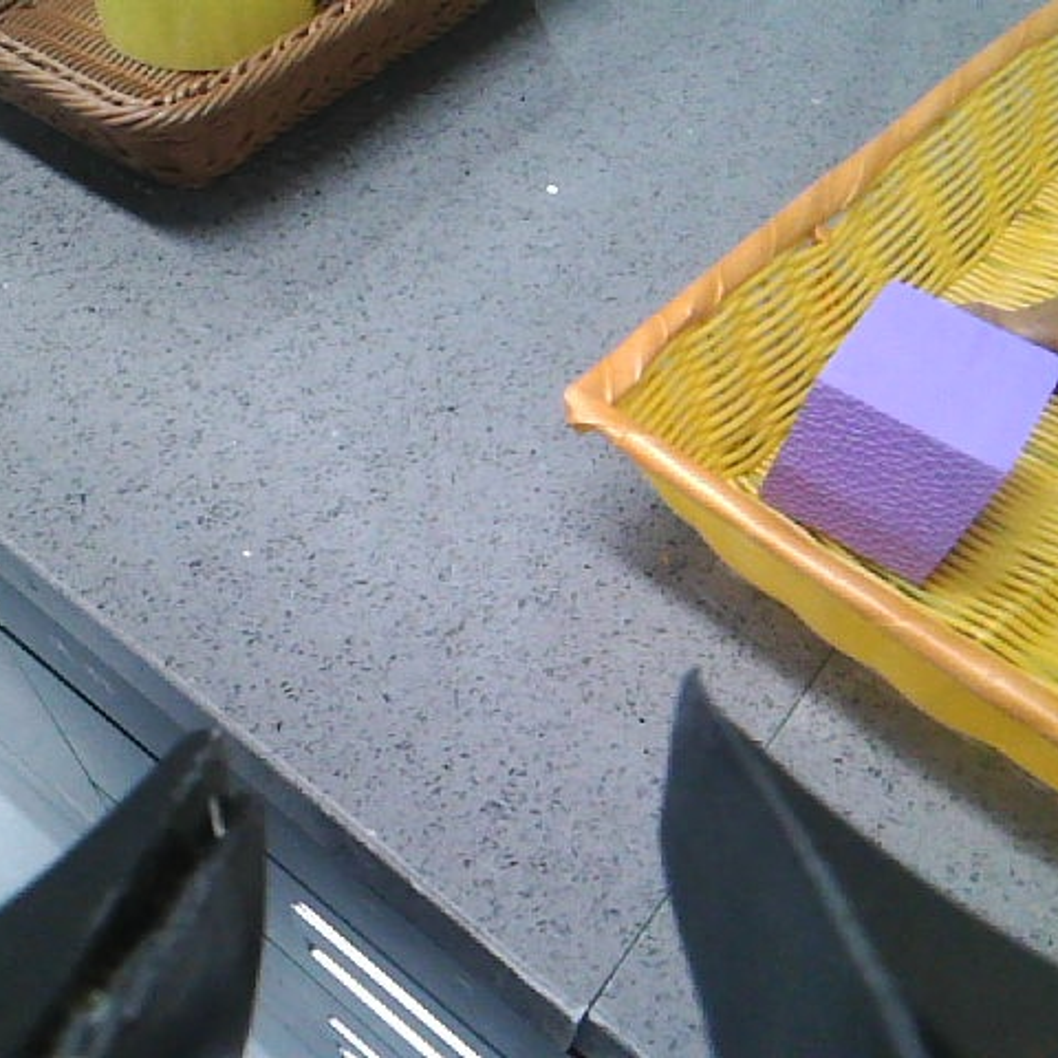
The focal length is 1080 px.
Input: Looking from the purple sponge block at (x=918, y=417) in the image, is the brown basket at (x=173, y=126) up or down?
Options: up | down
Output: up
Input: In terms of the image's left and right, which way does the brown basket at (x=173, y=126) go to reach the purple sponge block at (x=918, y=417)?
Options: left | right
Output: right
